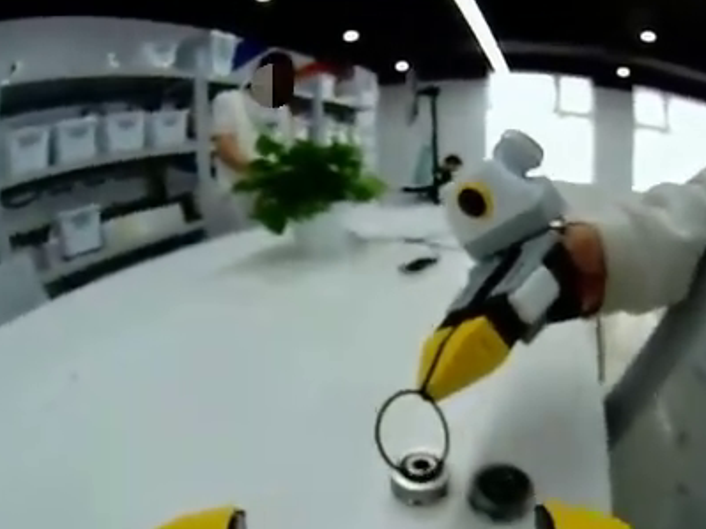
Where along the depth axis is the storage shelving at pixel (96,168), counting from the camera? 1882 mm
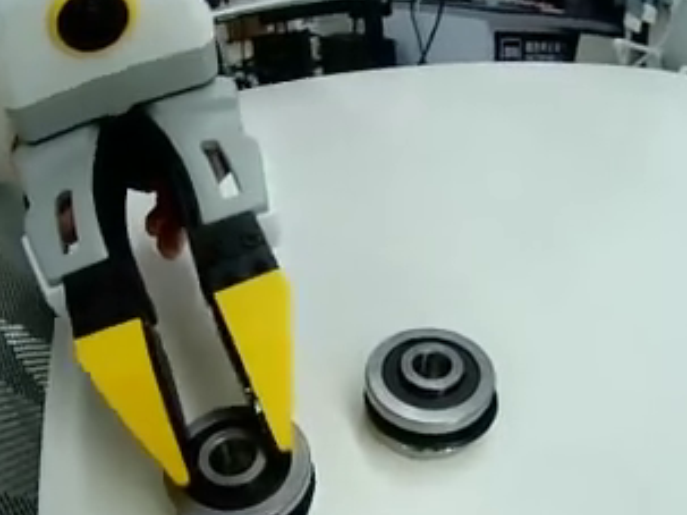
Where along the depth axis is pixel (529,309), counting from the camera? 199 mm
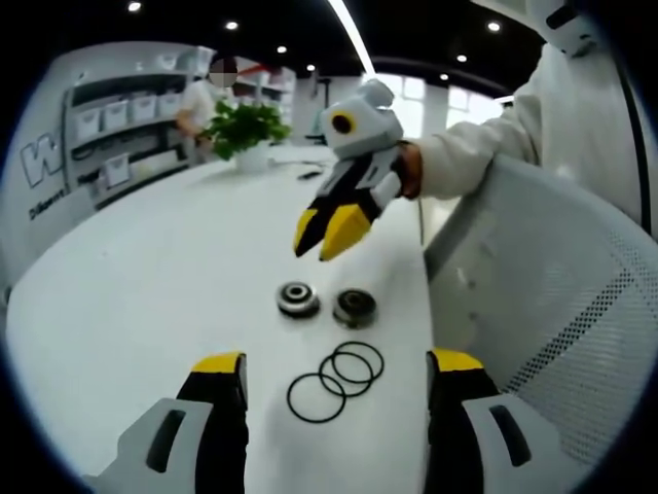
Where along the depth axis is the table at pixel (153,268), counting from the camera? 251 mm
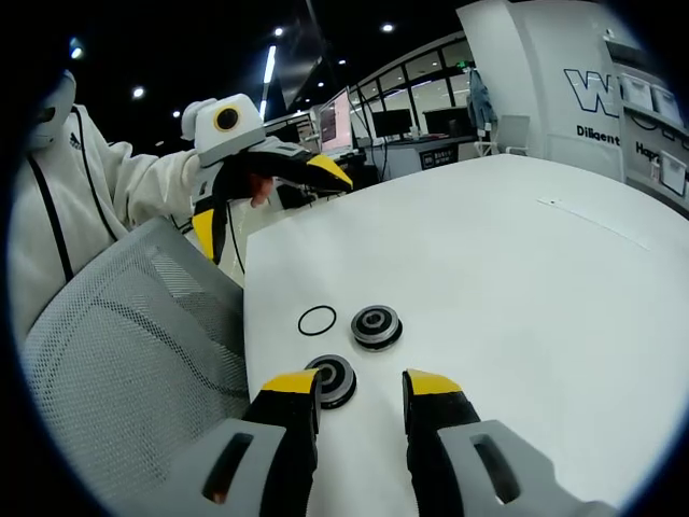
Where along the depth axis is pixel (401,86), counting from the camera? 3256 mm
